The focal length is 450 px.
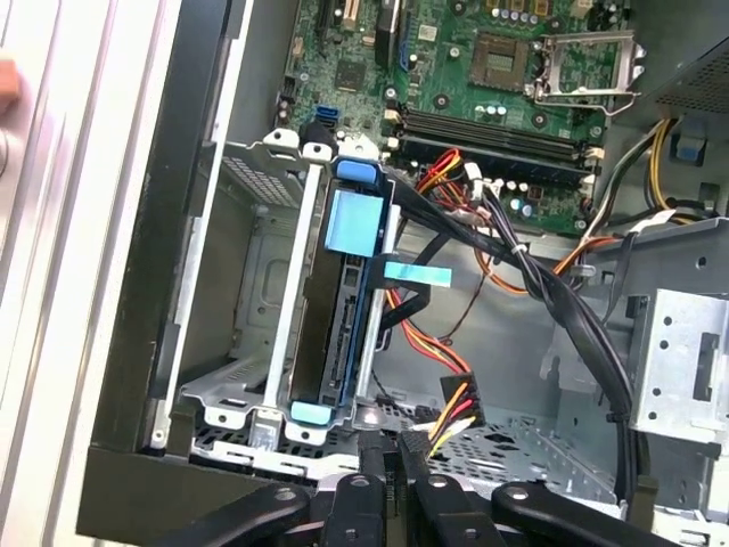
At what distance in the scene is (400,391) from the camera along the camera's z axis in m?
0.346

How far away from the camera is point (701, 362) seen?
0.612 feet

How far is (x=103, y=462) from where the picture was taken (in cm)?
17.5

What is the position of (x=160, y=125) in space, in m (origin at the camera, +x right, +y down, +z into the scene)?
(-0.081, -0.061, 0.179)

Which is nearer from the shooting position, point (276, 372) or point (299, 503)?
point (299, 503)

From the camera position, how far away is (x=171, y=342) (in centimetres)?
18.2

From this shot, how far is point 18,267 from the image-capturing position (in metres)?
0.355

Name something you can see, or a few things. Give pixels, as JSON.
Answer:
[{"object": "disk wire", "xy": [452, 414]}]

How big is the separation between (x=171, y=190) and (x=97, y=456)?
0.354 ft

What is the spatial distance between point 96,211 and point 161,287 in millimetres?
230

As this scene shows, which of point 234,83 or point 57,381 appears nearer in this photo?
point 234,83

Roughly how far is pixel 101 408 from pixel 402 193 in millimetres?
184

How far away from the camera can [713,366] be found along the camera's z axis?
18.6cm

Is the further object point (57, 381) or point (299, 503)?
point (57, 381)

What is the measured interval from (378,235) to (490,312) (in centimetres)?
18.1

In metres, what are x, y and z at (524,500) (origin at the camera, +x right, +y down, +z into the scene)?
(0.039, 0.053, 0.106)

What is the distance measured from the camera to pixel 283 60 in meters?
0.331

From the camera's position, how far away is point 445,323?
1.143 ft
